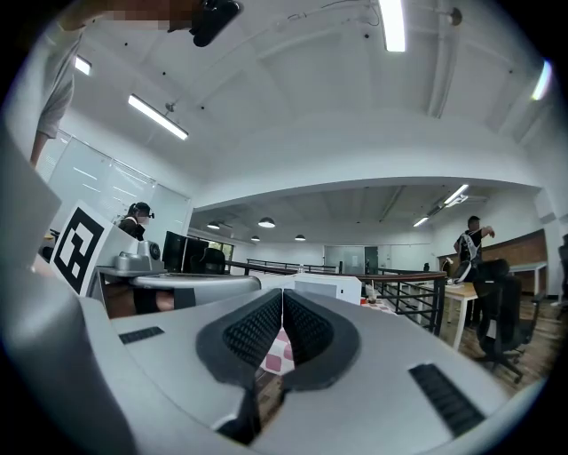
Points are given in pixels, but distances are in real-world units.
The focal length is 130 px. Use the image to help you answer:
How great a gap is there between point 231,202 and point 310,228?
3.911m

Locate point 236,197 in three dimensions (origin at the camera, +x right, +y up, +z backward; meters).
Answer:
(-0.927, 0.506, -2.439)

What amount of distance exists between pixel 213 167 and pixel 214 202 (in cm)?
122.0

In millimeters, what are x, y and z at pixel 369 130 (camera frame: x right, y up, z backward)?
(1315, 1469, -1635)

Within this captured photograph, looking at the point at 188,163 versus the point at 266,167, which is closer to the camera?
the point at 266,167

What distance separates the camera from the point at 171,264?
3.895ft

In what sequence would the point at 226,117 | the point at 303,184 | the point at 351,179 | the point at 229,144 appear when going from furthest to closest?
1. the point at 229,144
2. the point at 226,117
3. the point at 303,184
4. the point at 351,179

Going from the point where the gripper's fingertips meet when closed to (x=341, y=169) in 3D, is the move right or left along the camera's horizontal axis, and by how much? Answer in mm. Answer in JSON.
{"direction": "right", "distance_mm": 773}

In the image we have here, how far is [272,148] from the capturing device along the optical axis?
7.799ft

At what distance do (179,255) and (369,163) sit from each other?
2695 millimetres

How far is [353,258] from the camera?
5.328 metres

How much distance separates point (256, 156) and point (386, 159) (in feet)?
7.433

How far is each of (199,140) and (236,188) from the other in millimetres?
1719

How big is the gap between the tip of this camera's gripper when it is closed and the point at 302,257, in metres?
5.742

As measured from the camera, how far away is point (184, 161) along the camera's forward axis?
277.8cm

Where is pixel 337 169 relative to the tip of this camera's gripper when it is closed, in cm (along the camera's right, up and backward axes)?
(72.9, 81.3, -160.1)

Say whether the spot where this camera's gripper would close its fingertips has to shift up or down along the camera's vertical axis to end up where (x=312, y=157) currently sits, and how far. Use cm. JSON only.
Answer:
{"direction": "up", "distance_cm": 108.9}

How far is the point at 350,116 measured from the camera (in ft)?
5.933

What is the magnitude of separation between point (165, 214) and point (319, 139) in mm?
3571

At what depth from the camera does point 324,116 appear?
2022mm

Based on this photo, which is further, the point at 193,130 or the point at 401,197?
the point at 401,197

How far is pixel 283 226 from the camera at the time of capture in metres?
5.971

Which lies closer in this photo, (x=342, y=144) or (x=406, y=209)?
(x=342, y=144)

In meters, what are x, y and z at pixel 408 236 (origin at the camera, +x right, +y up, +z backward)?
(4.940, -0.501, -4.246)

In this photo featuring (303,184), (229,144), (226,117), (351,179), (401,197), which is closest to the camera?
(351,179)

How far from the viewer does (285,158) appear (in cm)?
217.4

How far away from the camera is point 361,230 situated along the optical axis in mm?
5112
